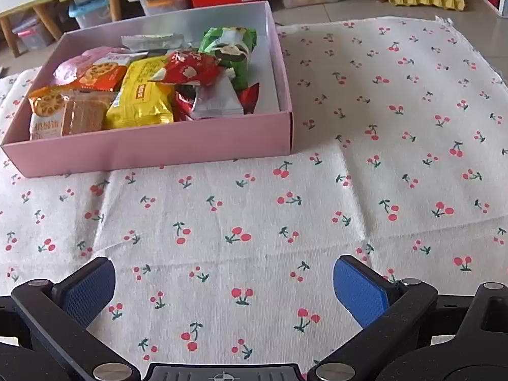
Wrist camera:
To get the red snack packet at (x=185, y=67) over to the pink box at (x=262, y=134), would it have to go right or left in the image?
right
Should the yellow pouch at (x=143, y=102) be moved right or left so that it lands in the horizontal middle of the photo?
right
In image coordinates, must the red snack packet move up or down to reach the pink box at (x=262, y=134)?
down
